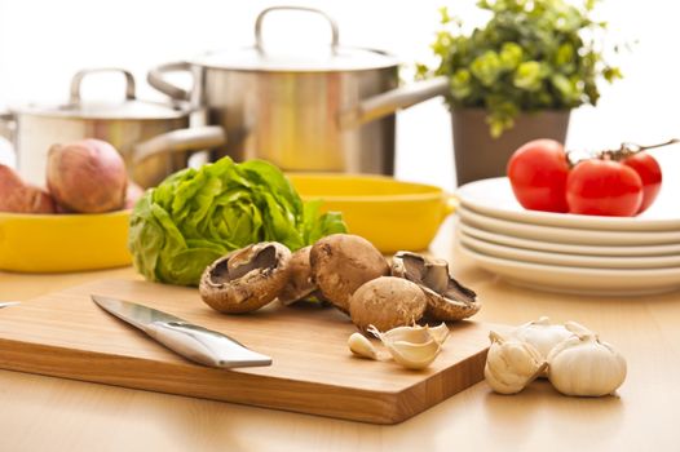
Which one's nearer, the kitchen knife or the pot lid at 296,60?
The kitchen knife.

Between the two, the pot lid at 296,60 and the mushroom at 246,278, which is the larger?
The pot lid.

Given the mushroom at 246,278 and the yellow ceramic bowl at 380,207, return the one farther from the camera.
The yellow ceramic bowl.

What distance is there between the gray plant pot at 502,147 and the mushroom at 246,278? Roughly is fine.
0.7 m.

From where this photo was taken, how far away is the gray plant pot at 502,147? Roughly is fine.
2.1 m.

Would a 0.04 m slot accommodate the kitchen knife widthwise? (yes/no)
Yes.

